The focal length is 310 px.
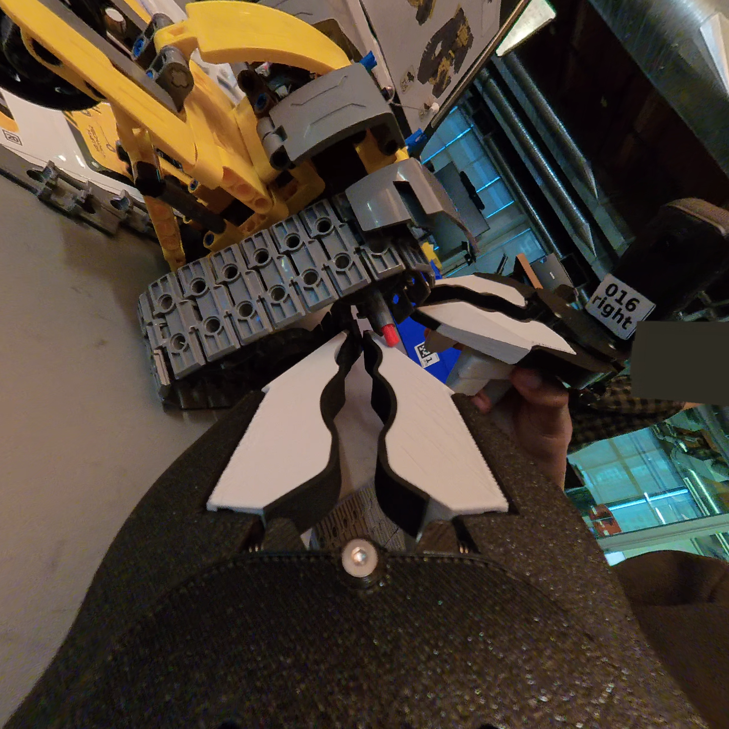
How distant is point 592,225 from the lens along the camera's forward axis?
4.472 meters

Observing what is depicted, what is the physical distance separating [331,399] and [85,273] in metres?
0.109

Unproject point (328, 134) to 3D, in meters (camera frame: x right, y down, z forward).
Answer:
(-0.010, -0.063, 0.083)

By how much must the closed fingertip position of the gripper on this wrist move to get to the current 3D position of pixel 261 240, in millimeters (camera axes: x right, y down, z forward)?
(-34, -27, -51)

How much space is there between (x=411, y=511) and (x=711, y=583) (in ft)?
1.201

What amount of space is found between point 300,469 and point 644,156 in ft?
16.357

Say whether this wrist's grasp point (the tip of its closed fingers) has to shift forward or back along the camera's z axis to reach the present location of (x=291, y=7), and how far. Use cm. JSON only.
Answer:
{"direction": "back", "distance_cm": 4.9}

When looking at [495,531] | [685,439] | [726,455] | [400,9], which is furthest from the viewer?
[685,439]

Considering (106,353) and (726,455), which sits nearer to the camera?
(106,353)

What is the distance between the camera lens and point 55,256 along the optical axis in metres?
0.111

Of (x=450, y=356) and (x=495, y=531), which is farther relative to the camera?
(x=450, y=356)

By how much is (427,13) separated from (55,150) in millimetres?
299

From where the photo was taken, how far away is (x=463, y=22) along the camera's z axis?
28.5 centimetres

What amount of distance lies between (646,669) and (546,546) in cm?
1.8

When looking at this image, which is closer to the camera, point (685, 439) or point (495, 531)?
point (495, 531)

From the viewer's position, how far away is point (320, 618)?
4.5 cm

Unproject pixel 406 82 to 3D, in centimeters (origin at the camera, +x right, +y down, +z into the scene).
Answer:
(4.0, -26.9, 29.1)

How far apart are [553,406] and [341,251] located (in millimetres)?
183

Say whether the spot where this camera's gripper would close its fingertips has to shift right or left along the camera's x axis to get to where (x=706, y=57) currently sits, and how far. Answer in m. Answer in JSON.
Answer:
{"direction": "right", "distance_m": 1.995}

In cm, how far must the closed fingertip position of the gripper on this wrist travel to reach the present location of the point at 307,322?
10.7

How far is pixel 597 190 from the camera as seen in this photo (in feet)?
13.080

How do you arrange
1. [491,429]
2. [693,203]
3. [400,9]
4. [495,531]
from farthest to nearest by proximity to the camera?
[400,9]
[693,203]
[491,429]
[495,531]

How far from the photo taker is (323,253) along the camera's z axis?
0.319 ft

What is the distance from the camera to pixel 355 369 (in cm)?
30.1

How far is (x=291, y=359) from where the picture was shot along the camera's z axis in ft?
0.502

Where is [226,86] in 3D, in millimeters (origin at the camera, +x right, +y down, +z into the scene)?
(-142, -287, 316)

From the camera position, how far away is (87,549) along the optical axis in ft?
0.278
